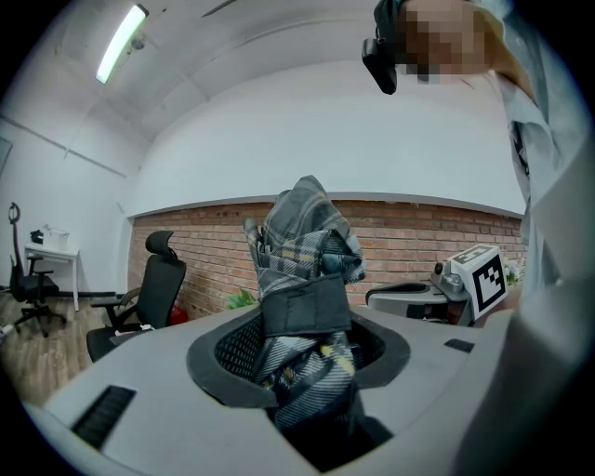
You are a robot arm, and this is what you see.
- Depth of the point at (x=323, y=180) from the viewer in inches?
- 27.2 inches.
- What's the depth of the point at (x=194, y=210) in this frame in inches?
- 44.5 inches.
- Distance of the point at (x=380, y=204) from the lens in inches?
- 29.0 inches.
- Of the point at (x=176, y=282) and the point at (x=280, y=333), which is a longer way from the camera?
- The point at (x=176, y=282).
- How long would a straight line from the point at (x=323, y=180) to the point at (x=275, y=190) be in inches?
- 10.6 inches.
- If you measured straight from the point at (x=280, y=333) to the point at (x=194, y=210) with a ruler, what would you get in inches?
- 56.8 inches.
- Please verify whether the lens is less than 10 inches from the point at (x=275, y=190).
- No.
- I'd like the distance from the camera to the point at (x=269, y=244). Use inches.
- 4.3 inches.
